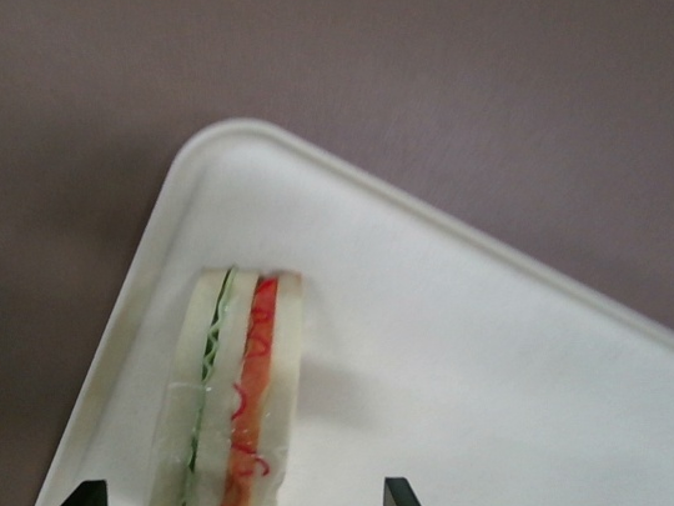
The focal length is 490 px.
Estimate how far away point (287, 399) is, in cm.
20.0
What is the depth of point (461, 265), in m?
0.234
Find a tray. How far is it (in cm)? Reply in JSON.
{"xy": [473, 400], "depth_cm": 25.1}
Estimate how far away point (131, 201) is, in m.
0.220
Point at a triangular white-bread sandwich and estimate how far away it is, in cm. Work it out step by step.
Position in the image: (229, 426)
Edge pixels: (158, 423), (290, 441)
Apparent size = √((290 - 158)² + (441 - 423)²) = 133 px
Real size ≈ 5.2 cm
Distance = focal length × real size / apparent size = 490 × 5.2 / 133 = 19.2 cm
